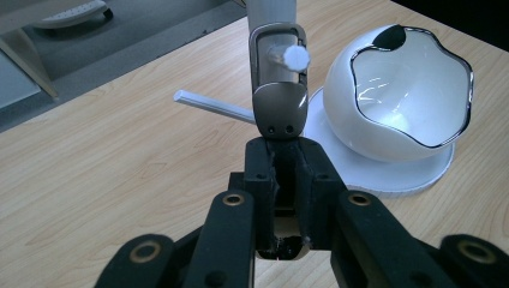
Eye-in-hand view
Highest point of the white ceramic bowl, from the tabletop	12 cm
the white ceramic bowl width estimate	13 cm
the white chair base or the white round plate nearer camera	the white round plate
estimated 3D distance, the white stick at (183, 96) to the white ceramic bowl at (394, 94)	26 cm
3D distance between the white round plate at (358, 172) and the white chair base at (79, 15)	182 cm
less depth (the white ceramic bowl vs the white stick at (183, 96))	the white stick
